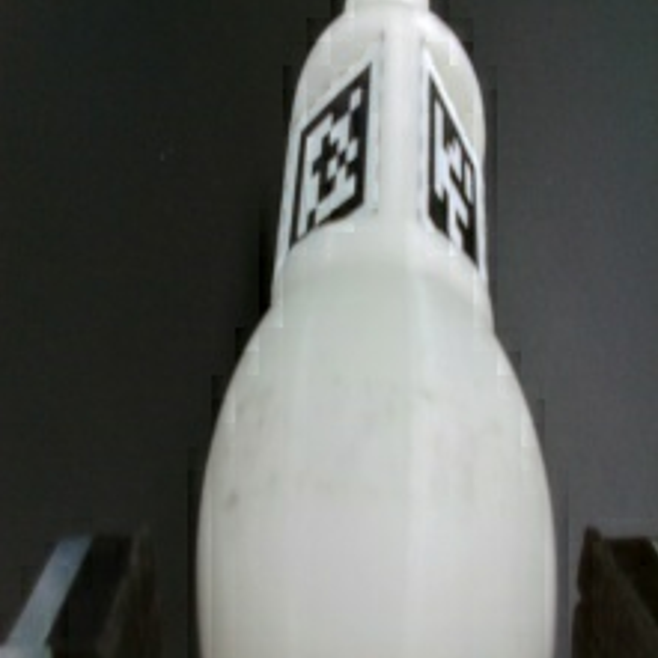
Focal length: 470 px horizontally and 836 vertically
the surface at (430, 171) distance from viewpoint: 0.086 m
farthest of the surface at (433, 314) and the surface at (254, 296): the surface at (254, 296)
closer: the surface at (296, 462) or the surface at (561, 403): the surface at (296, 462)
